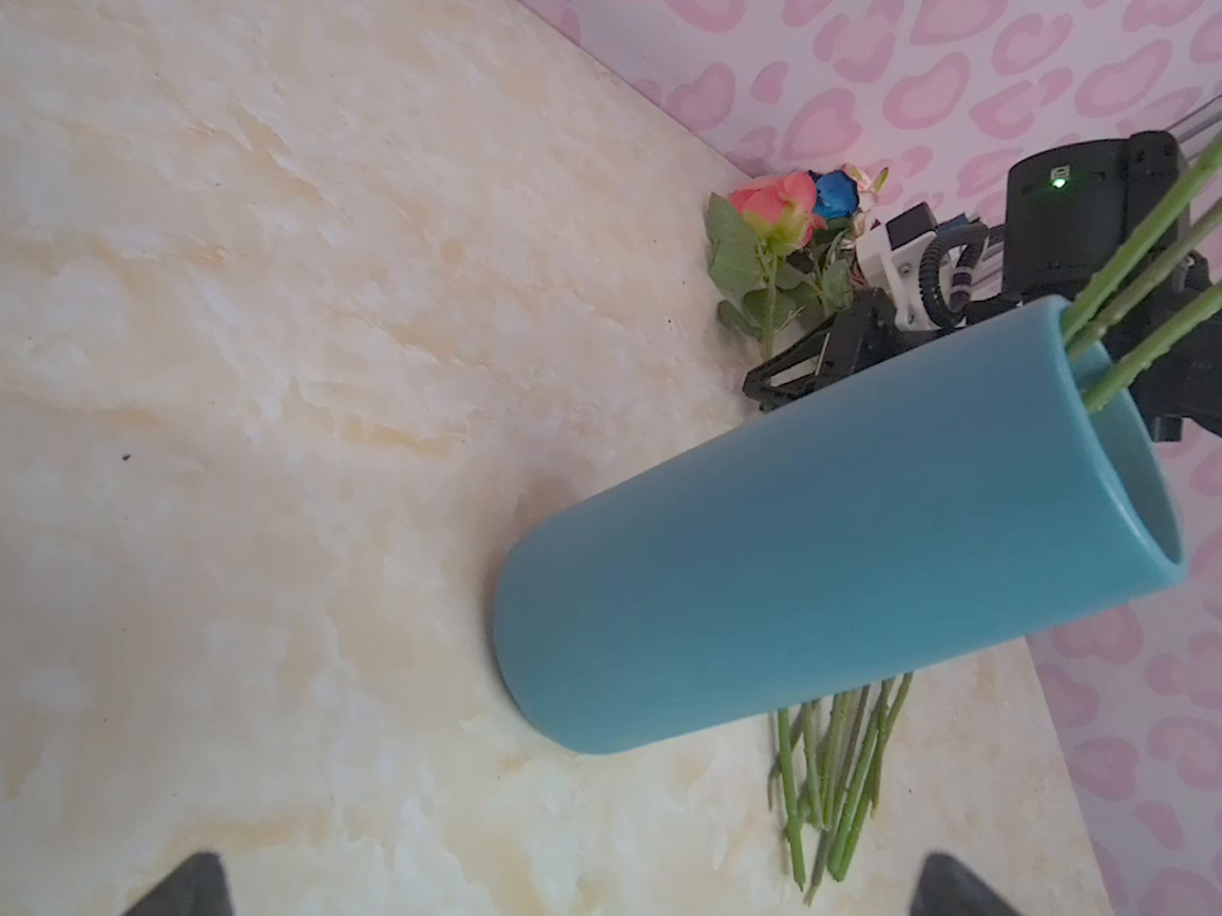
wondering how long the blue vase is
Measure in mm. approx. 223 millimetres
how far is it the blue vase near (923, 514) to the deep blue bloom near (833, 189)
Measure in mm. approx. 516 millimetres
